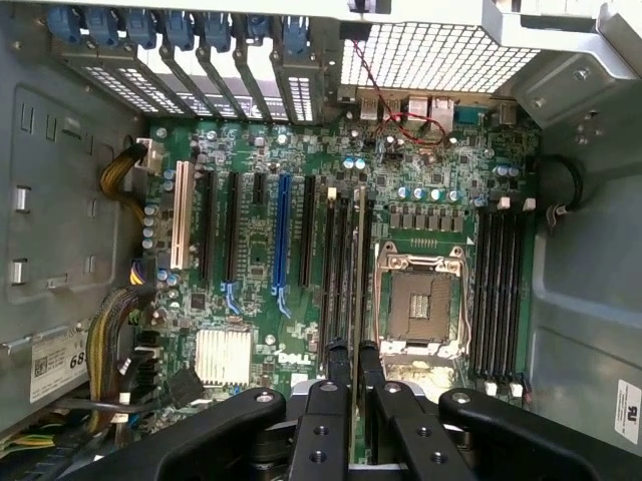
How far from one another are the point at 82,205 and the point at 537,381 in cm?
35.6

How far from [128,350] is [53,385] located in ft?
0.273

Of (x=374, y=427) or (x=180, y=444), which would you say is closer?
(x=180, y=444)

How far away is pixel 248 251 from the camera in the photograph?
0.327 metres

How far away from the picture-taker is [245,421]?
0.303 feet

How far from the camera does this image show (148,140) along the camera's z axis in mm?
303

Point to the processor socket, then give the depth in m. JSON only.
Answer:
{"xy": [421, 306], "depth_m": 0.323}

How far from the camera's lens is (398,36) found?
21.3 cm

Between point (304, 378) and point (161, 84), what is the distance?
9.60 inches

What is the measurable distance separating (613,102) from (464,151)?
117 millimetres

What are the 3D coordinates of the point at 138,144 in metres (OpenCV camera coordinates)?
(-0.126, -0.070, 0.274)

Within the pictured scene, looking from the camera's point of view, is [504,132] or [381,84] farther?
[504,132]

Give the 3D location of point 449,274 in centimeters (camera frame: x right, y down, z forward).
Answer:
(10.6, 2.4, 32.2)

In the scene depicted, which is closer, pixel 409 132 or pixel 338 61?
pixel 338 61

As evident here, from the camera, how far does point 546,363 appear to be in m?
0.298

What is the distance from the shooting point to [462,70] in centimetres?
25.0

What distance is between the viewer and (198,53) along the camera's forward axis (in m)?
0.215

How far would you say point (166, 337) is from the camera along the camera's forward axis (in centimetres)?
32.8
